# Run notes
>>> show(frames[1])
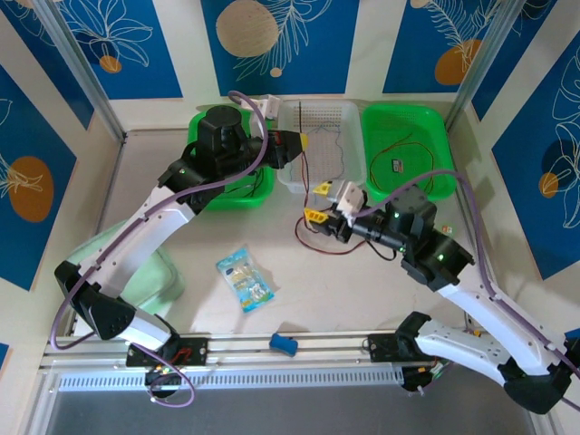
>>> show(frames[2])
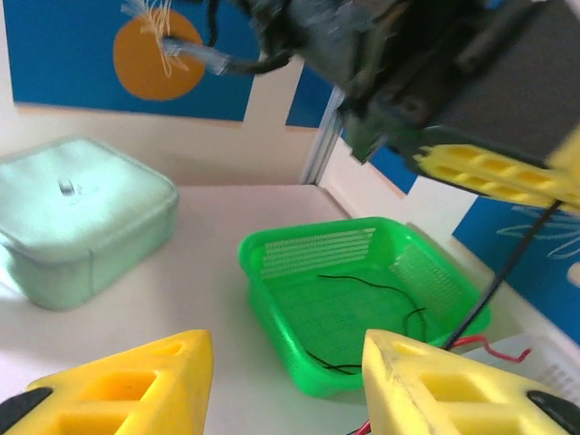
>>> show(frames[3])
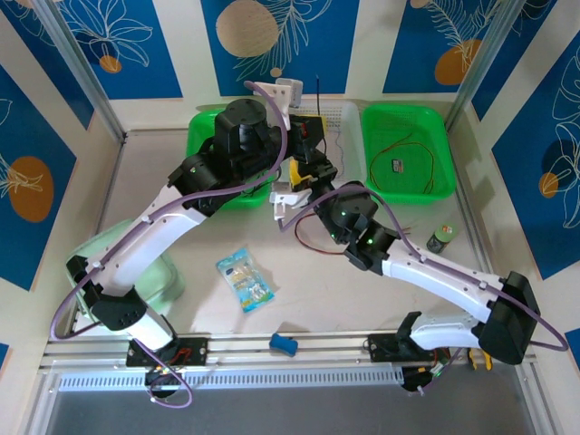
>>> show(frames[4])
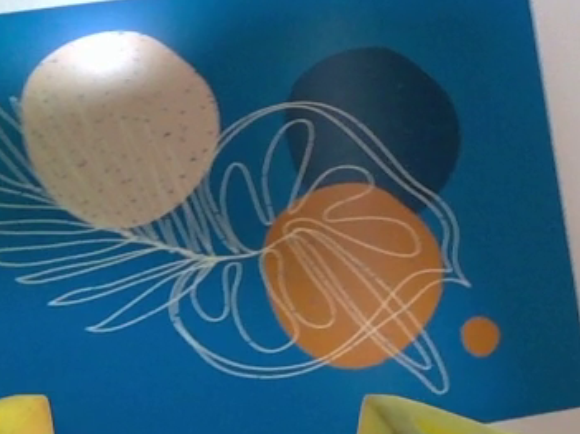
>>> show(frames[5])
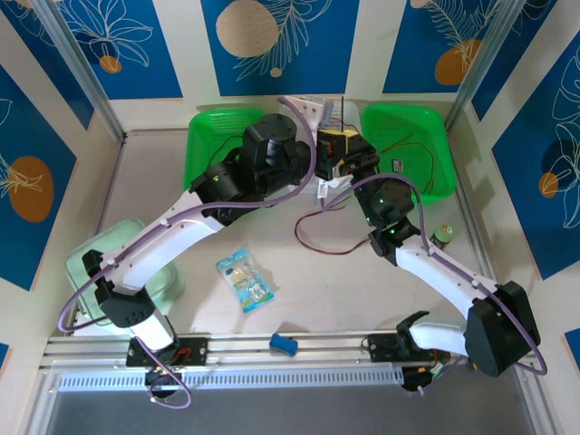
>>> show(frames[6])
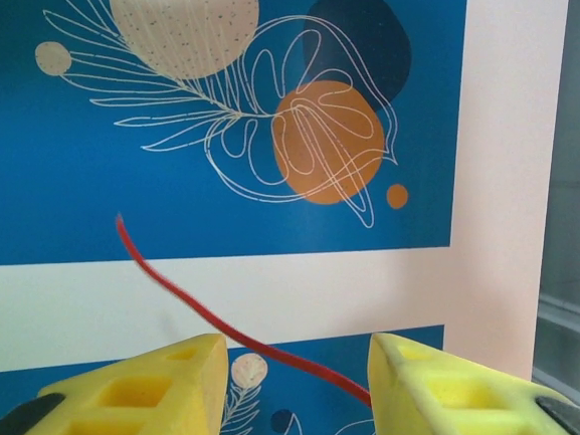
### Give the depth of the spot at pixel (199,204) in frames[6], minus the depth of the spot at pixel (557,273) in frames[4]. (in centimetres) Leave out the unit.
-13.7

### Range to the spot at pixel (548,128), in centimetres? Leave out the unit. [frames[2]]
11.5

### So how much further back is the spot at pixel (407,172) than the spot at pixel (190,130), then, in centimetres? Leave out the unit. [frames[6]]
8.8

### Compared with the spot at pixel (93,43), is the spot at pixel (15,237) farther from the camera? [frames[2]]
No.

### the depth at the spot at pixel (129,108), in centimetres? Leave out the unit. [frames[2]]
69.1

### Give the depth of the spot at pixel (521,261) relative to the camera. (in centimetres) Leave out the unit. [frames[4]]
61.8

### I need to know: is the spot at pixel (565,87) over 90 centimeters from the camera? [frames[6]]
No.

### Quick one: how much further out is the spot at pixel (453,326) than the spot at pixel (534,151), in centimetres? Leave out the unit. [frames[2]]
52.7

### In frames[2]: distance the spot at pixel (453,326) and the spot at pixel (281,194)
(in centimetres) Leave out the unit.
45.0

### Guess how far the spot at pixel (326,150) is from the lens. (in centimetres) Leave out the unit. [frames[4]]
58.3

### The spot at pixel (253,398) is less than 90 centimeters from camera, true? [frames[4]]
Yes.

